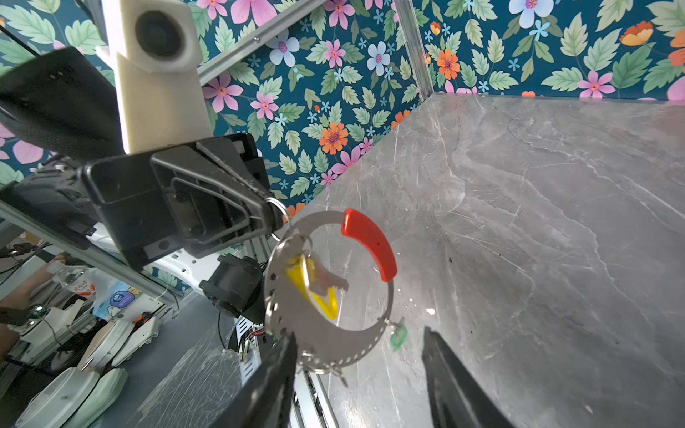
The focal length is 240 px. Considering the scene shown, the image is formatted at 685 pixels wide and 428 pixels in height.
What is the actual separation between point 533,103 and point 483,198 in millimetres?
289

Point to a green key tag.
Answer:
(400, 336)

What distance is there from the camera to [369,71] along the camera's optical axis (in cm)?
77.1

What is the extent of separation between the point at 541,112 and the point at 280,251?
0.635 meters

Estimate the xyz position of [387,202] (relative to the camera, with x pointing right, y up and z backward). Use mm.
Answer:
(67, 10, -564)

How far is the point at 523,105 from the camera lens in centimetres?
57.2

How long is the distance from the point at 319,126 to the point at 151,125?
2.082 ft

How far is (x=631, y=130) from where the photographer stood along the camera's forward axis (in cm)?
40.3

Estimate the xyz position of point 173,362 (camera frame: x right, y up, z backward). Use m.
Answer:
(-0.410, -0.322, -0.530)

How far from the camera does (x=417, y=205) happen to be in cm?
51.3

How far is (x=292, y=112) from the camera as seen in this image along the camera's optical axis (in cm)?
70.2

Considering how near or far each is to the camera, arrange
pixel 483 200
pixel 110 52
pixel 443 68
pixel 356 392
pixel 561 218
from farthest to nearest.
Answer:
1. pixel 443 68
2. pixel 483 200
3. pixel 561 218
4. pixel 356 392
5. pixel 110 52

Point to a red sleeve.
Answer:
(370, 245)

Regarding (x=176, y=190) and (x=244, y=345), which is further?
(x=244, y=345)

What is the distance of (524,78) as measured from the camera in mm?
592

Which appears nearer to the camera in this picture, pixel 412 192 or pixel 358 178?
pixel 412 192

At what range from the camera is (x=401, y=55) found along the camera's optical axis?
0.804m

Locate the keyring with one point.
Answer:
(325,355)

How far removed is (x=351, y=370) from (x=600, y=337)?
30.4cm

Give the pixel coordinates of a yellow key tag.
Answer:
(331, 305)

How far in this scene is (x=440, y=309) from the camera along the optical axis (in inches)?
13.99
